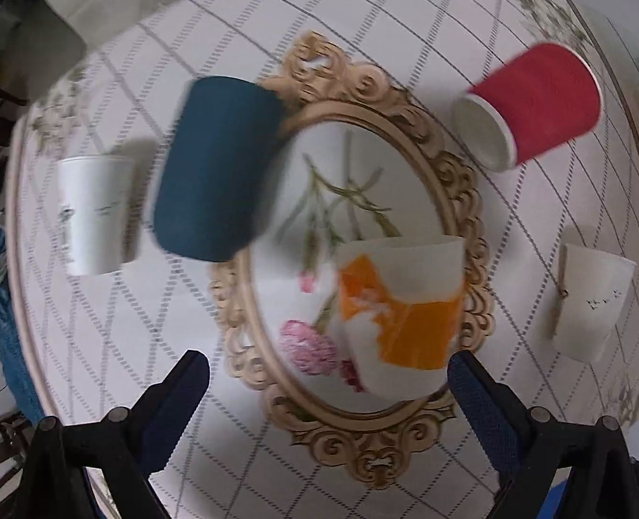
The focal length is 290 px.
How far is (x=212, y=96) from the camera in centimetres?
15.5

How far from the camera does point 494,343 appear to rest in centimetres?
21.6

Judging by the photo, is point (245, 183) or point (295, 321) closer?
point (245, 183)

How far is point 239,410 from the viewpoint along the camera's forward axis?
22.5cm

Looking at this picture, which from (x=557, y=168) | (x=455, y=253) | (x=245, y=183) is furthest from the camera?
(x=557, y=168)

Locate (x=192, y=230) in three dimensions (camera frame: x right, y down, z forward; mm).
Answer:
(-80, -18, 171)

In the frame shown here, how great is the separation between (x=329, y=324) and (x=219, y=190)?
0.415 feet

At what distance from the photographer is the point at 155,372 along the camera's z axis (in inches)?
8.98

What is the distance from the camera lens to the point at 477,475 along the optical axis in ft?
0.712

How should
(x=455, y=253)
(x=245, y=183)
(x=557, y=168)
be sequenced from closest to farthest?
(x=455, y=253) < (x=245, y=183) < (x=557, y=168)

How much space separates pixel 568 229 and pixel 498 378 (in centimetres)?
16.3

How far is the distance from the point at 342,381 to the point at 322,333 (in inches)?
1.76

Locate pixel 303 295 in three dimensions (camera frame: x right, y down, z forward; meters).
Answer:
(-0.012, 0.027, 0.221)

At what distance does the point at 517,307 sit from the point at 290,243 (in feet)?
0.678

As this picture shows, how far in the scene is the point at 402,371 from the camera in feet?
0.507

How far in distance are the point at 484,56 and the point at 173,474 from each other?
0.560 metres

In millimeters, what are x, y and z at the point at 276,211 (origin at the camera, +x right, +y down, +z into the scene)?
(-33, -37, 220)

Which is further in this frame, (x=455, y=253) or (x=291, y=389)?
(x=291, y=389)

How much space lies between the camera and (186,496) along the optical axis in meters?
0.230

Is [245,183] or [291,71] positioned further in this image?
[291,71]

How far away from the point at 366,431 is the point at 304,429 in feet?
0.180

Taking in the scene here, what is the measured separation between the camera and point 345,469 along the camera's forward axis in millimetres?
223

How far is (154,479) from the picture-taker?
23.1 cm
